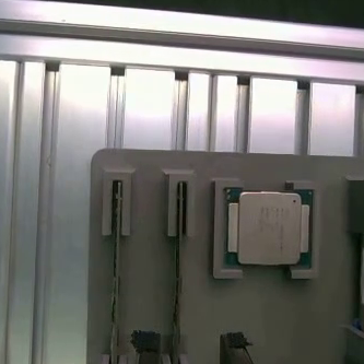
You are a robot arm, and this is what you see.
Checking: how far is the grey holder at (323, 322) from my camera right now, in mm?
272 millimetres
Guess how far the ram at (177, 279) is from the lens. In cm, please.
25.7 centimetres
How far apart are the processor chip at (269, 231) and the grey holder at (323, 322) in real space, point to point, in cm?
7.3 centimetres
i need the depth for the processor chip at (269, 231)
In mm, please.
254 millimetres
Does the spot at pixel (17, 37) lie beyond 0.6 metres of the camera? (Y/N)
N
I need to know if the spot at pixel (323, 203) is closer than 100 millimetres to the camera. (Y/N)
N
